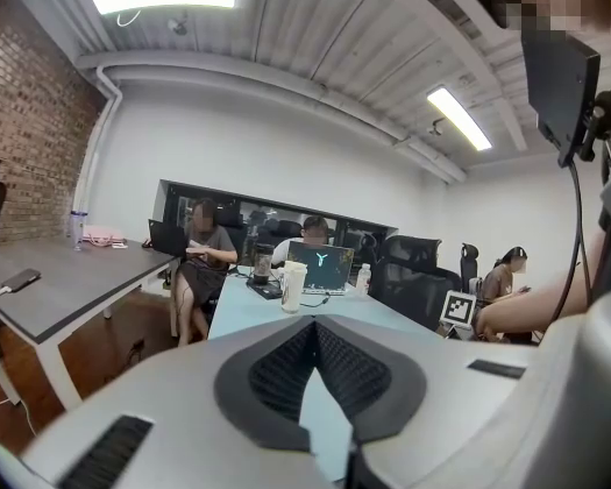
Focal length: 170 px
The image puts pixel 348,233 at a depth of 2.60 meters.
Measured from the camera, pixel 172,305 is 1.12 meters away.
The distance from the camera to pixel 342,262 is 0.92 meters.
